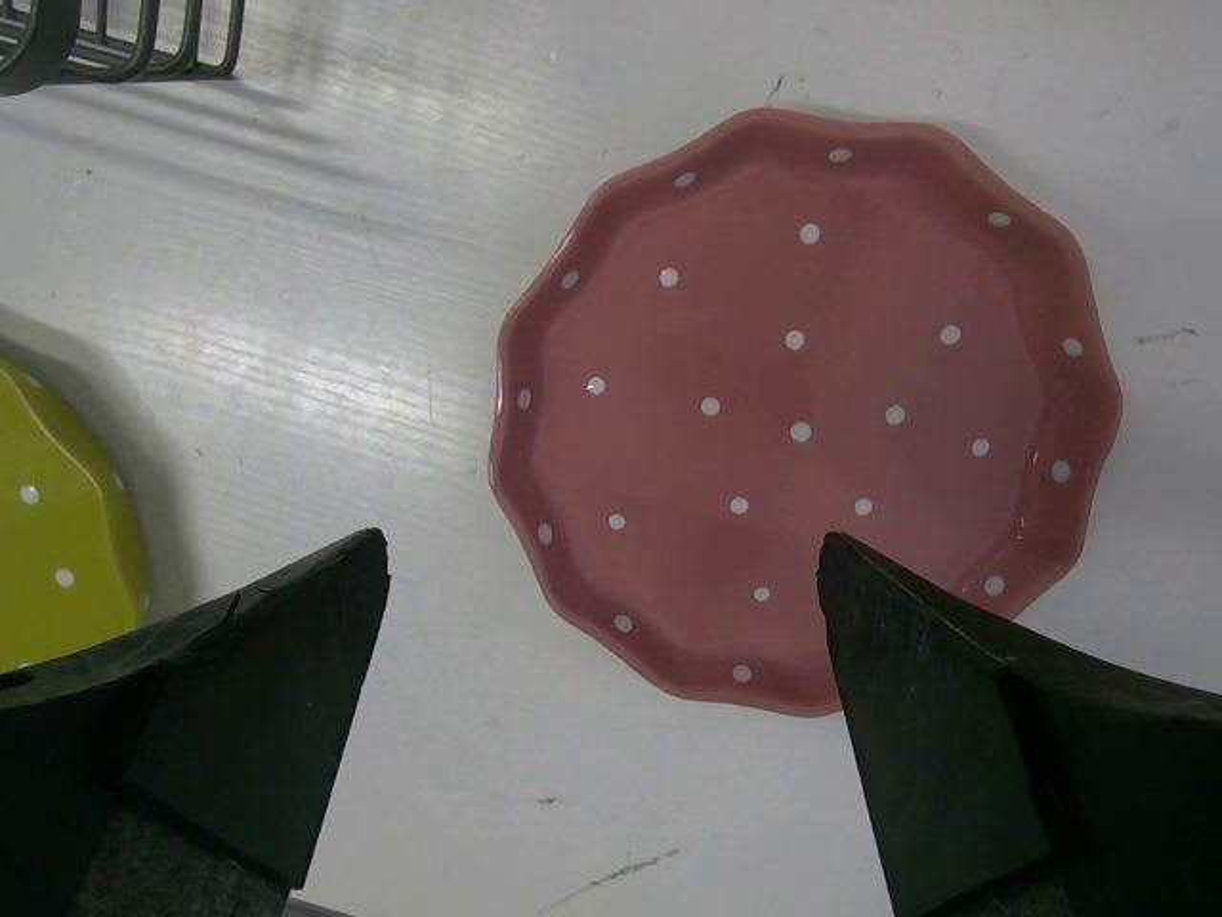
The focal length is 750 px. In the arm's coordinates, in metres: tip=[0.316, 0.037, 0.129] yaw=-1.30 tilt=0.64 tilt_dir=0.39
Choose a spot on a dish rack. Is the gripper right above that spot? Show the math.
Dish rack: at (52, 39)
Spot straight below the gripper: (642, 431)
Offset right in the picture ~ -0.109 m
Offset up in the picture ~ 0.098 m
Picture right, in the arm's axes = (cos(yaw), sin(yaw)) = (cos(-1.30), sin(-1.30)) = (0.267, -0.964)
Picture up, in the arm's axes = (-sin(yaw), cos(yaw)) = (0.964, 0.267)
Move = offset right * picture right + offset up * picture up = -0.109 * (0.267, -0.964) + 0.098 * (0.964, 0.267) = (0.065, 0.131) m
Goal = tip + move = (0.316, 0.037) + (0.065, 0.131) = (0.381, 0.168) m
Distance to move = sqrt(0.065**2 + 0.131**2) = 0.146 m
Lined up (within 0.02 m)? 0.146 >= 0.02, so no
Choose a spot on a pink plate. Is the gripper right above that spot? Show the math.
Pink plate: at (804, 329)
Spot straight below the gripper: (642, 431)
Offset right in the picture ~ 0.052 m
Offset up in the picture ~ 0.034 m
Picture right, in the arm's axes = (cos(yaw), sin(yaw)) = (cos(-1.30), sin(-1.30)) = (0.267, -0.964)
Picture up, in the arm's axes = (-sin(yaw), cos(yaw)) = (0.964, 0.267)
Move = offset right * picture right + offset up * picture up = 0.052 * (0.267, -0.964) + 0.034 * (0.964, 0.267) = (0.047, -0.041) m
Goal = tip + move = (0.316, 0.037) + (0.047, -0.041) = (0.363, -0.004) m
Distance to move = sqrt(0.047**2 + (-0.041)**2) = 0.062 m
Lined up (within 0.02 m)? 0.062 >= 0.02, so no
